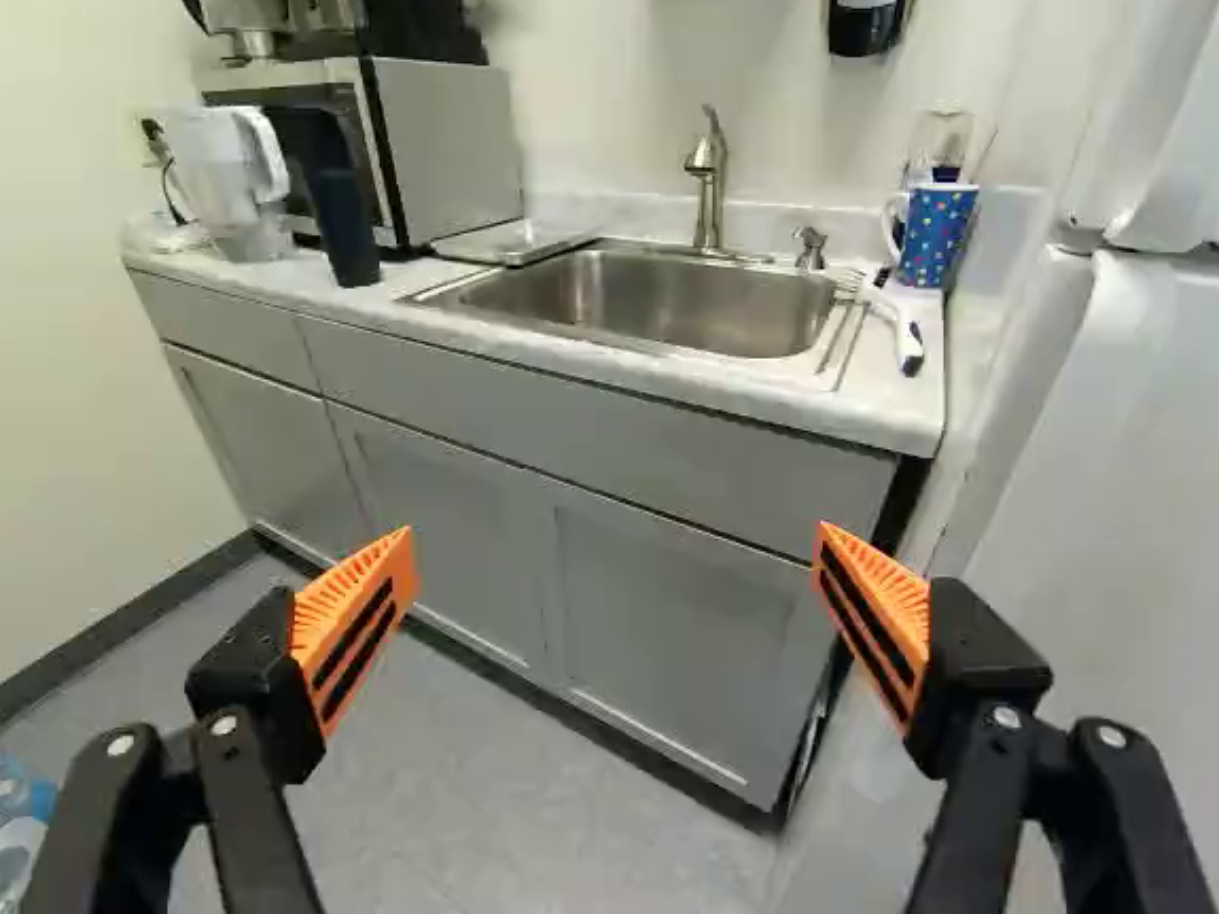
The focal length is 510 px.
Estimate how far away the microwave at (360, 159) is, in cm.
79.4
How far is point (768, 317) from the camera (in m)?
0.885
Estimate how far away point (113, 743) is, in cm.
9.9
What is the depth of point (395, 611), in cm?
16.8
